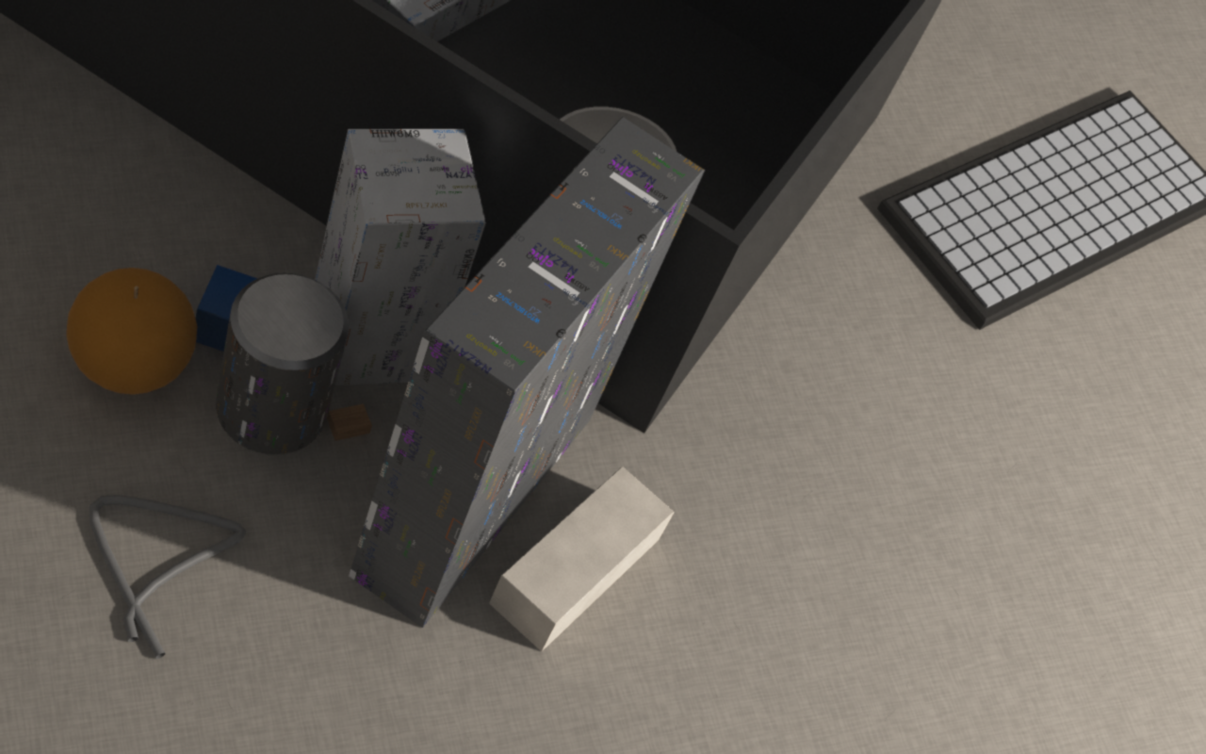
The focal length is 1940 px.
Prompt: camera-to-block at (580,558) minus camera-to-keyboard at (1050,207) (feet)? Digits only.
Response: -1.1

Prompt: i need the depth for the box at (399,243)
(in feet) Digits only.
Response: 3.9

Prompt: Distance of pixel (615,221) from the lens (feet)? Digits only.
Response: 3.6

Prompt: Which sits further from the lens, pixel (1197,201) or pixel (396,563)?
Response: pixel (1197,201)

